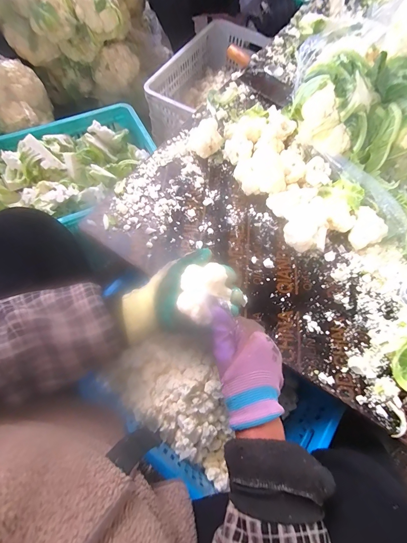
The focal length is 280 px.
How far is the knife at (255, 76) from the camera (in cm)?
76.8
